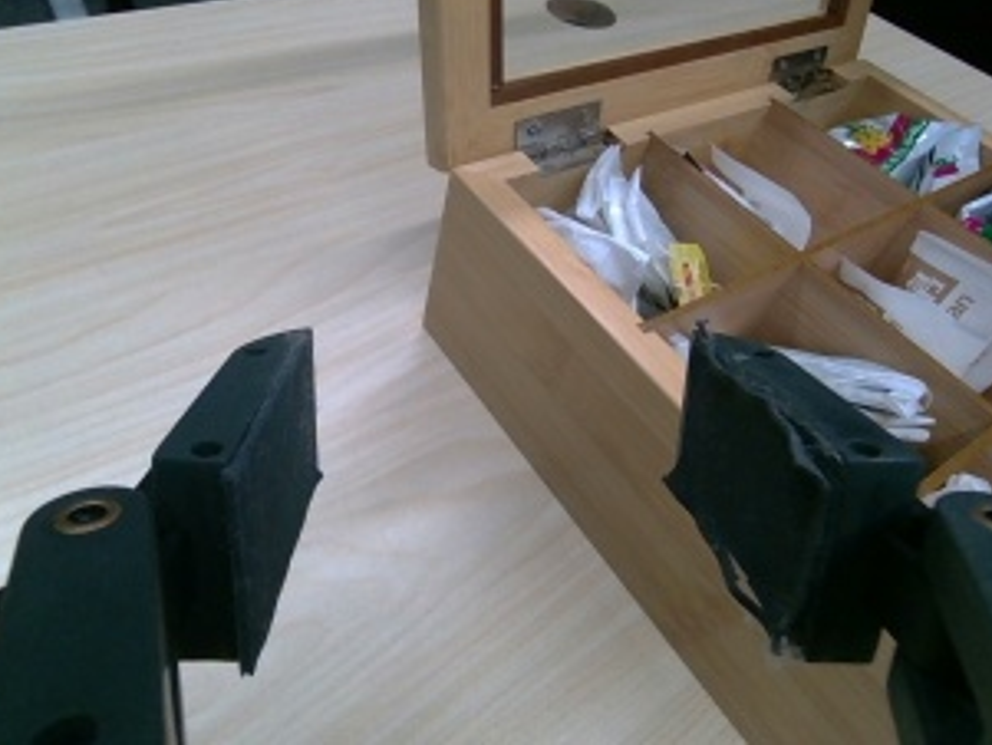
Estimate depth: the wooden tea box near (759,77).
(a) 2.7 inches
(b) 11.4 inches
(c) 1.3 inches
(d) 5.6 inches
b
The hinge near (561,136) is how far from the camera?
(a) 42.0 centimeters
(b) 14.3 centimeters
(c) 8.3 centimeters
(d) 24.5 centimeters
d
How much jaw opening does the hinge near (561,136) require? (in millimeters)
18 millimeters
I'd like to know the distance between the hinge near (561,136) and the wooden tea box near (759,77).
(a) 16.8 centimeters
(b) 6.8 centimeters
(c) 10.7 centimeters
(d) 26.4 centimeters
c
